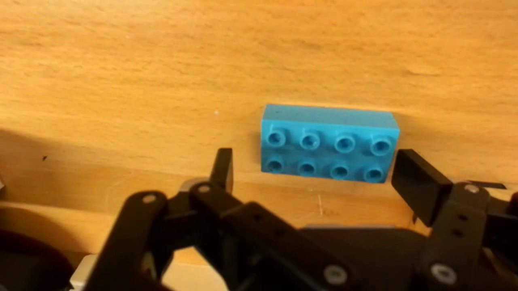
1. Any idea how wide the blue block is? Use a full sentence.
Edge to edge, the blue block spans 3.8 centimeters.
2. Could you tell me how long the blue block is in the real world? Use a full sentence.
The overall length of the blue block works out to 6.8 centimeters.
